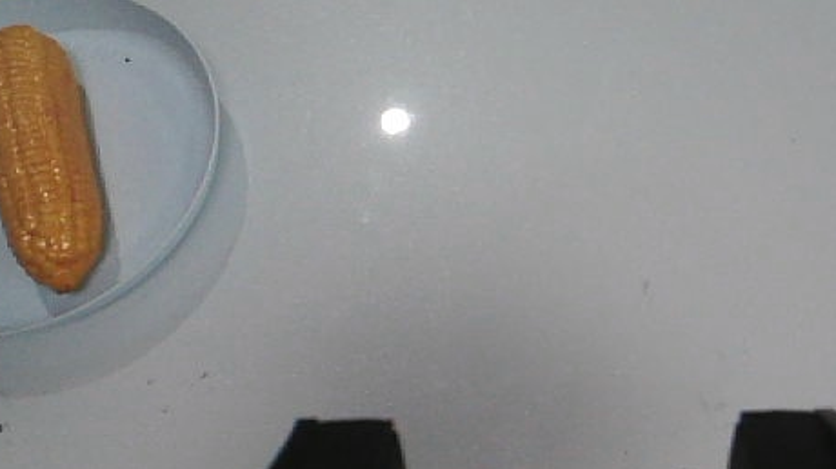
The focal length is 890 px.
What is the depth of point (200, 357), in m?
0.40
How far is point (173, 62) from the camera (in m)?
0.46
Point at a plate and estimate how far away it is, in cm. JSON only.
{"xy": [148, 86], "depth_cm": 45.6}
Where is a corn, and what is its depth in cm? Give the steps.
Pixel: (28, 95)
Edge pixels: (10, 29), (68, 289)
Size in the image = sqrt((68 - 10)**2 + (289 - 29)**2) = 266 px
Physical size ~ 12.9 cm
Depth = focal length * physical size / size in the image = 890 * 12.9 / 266 = 43.2 cm
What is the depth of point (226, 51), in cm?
46.4
